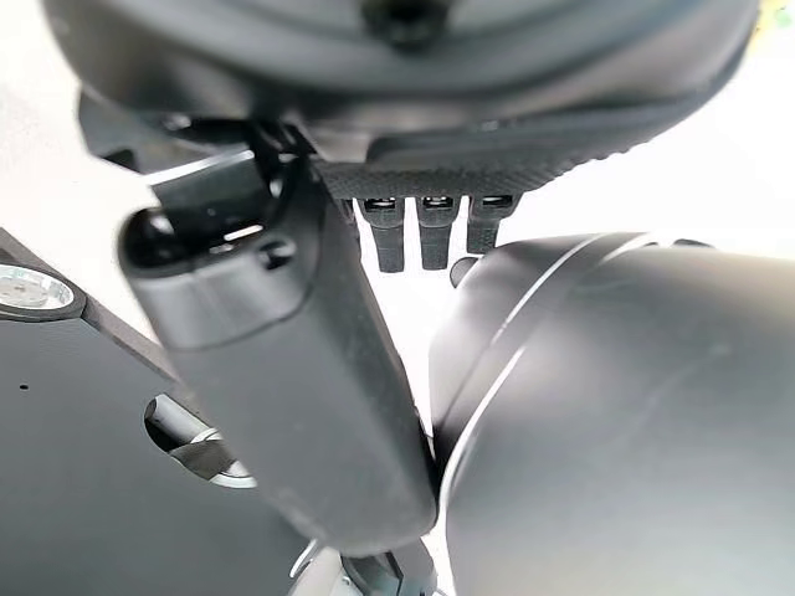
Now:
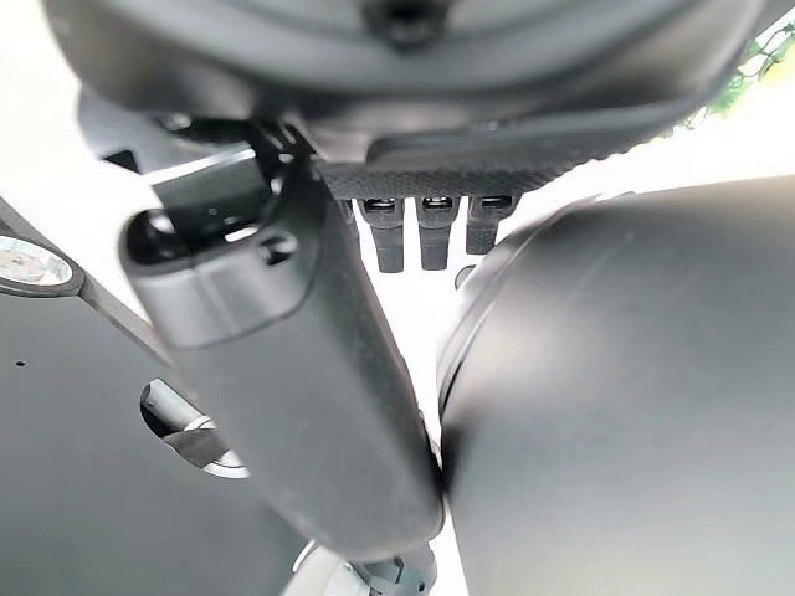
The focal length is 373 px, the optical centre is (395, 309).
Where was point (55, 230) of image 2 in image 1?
[54, 255]
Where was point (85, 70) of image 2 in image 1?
on the gripper
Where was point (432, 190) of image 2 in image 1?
on the gripper
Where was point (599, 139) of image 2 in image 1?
on the gripper
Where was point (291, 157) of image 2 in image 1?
on the gripper
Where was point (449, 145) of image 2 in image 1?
on the gripper
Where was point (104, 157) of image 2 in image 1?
on the gripper
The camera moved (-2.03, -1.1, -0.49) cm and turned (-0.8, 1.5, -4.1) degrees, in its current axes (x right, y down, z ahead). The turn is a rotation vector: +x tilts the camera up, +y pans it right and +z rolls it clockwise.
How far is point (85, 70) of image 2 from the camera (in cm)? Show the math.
In image 1: it moves with the camera, so can't triangulate
Depth: about 4.5 cm
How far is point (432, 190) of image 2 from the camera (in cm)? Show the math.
In image 1: it moves with the camera, so can't triangulate
Depth: about 9.7 cm
